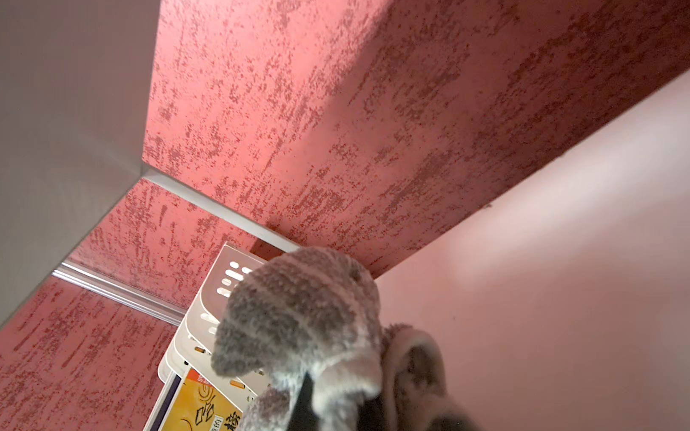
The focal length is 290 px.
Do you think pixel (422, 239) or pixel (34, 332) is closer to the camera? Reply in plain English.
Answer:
Of pixel (422, 239) and pixel (34, 332), the shallower in depth is pixel (422, 239).
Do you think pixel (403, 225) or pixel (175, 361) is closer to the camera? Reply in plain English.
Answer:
Of pixel (403, 225) and pixel (175, 361), the shallower in depth is pixel (403, 225).
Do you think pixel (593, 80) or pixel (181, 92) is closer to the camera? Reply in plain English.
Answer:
Of pixel (593, 80) and pixel (181, 92), the shallower in depth is pixel (593, 80).
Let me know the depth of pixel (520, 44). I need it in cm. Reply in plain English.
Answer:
The camera sees pixel (520, 44) at a depth of 23.0 cm.
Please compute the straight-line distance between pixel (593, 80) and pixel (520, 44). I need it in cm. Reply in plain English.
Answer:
Pixel (520, 44) lies at a distance from pixel (593, 80) of about 6.8 cm.
